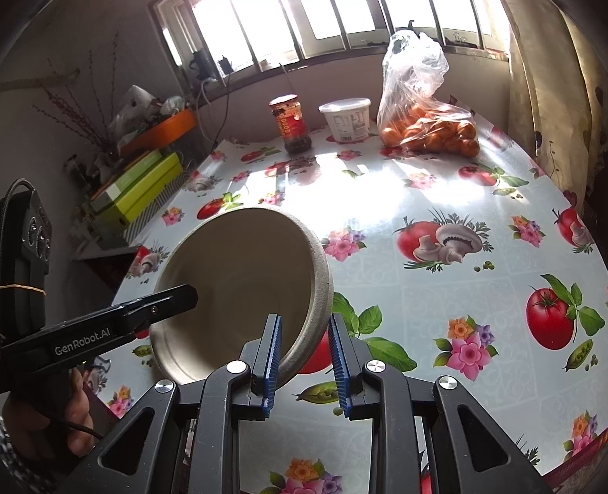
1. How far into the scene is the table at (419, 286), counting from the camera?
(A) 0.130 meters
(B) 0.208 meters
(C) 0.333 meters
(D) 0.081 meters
B
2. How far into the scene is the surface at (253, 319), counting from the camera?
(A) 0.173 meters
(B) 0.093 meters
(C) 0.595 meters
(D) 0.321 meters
A
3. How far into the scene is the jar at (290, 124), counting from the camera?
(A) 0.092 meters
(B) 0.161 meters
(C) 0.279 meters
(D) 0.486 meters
D
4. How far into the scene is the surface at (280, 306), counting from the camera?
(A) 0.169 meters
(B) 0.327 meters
A
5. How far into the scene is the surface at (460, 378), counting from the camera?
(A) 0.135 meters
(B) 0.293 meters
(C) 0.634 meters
A
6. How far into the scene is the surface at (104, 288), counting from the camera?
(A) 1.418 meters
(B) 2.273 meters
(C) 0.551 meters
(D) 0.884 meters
D
